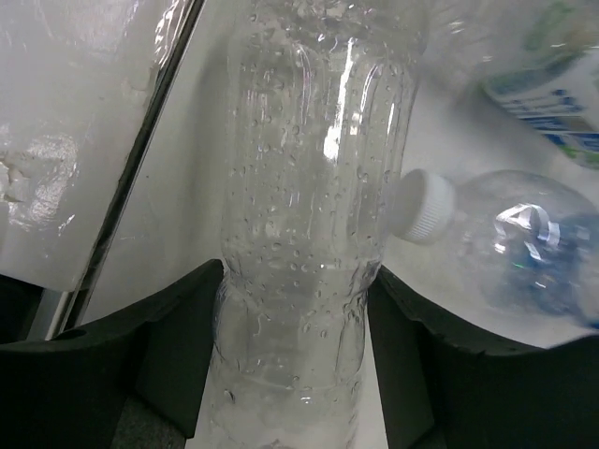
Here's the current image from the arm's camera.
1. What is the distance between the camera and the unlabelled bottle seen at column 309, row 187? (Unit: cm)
12.7 centimetres.
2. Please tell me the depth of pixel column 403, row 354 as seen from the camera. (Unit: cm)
9.2 centimetres.
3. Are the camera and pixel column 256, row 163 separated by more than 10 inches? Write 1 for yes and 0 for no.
0
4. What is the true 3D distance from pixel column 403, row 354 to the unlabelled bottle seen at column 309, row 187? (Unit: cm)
6.2 centimetres.
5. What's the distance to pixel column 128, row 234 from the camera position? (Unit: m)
0.170 metres.
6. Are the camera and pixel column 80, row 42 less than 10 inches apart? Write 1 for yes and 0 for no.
1
